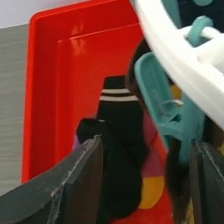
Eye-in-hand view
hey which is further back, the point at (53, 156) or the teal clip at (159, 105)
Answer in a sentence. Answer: Between the point at (53, 156) and the teal clip at (159, 105), the object deeper in the scene is the point at (53, 156).
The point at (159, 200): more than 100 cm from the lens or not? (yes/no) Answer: No
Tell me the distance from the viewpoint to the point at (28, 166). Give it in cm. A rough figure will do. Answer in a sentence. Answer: The point at (28, 166) has a depth from the camera of 58 cm.
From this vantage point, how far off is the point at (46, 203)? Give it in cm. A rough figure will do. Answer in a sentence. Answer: The camera sees the point at (46, 203) at a depth of 8 cm.
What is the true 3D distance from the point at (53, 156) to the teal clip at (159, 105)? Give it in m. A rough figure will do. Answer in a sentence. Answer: The distance separating the point at (53, 156) and the teal clip at (159, 105) is roughly 0.48 m.
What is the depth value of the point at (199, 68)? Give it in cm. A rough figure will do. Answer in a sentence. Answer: Seen from the camera, the point at (199, 68) lies at a depth of 12 cm.
